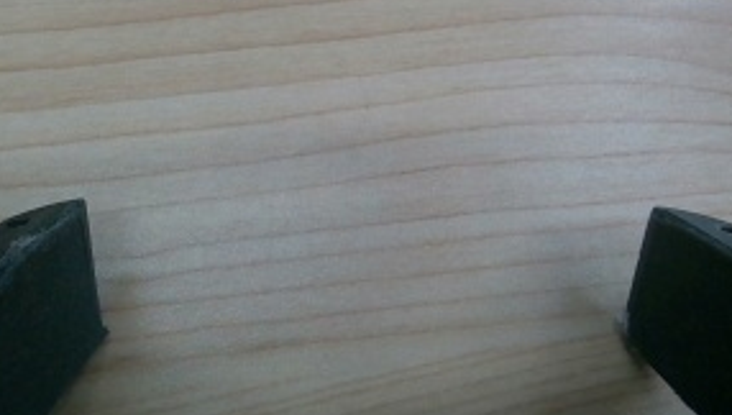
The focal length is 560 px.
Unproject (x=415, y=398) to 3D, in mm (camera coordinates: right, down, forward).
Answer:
(8, 32, 95)

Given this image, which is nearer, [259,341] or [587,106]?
[259,341]

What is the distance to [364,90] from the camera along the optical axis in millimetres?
121

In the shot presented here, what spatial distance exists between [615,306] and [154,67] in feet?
0.343

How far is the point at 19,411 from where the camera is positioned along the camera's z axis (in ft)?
0.207

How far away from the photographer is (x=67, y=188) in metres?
0.104

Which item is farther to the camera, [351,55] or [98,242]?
[351,55]

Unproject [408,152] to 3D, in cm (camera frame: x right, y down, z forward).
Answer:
(0.8, -1.1, 11.6)

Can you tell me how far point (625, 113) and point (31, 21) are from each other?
0.134 meters

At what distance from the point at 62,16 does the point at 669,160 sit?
0.447 feet

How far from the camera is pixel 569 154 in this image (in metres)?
0.119

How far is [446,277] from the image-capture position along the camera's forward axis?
105 millimetres

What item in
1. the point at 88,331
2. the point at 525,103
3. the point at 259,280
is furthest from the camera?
the point at 525,103

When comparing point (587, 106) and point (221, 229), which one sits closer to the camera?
point (221, 229)

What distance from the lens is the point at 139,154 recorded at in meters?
0.109

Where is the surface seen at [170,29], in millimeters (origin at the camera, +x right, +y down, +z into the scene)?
(-45, -41, 123)

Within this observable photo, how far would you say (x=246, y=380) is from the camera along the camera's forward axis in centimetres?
9.3

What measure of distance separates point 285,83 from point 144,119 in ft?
0.101

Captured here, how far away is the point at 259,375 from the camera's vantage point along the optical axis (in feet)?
0.309

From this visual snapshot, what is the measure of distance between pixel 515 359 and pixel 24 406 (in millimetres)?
77

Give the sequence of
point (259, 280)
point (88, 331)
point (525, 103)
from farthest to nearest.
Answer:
point (525, 103) > point (259, 280) > point (88, 331)

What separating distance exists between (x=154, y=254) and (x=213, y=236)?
11mm

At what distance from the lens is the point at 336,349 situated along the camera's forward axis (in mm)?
97
